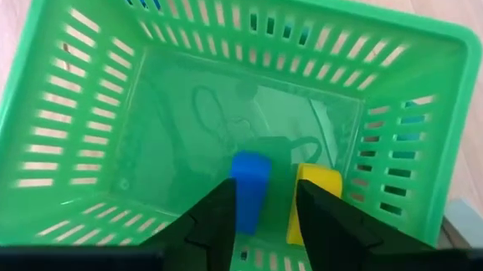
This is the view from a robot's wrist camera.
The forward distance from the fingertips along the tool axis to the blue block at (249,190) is 0.8 cm.
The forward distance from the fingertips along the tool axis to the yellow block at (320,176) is 1.0 cm.
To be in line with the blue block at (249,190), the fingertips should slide 0.8 cm left.
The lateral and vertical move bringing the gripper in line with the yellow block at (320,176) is 2.2 cm right and 0.2 cm up.
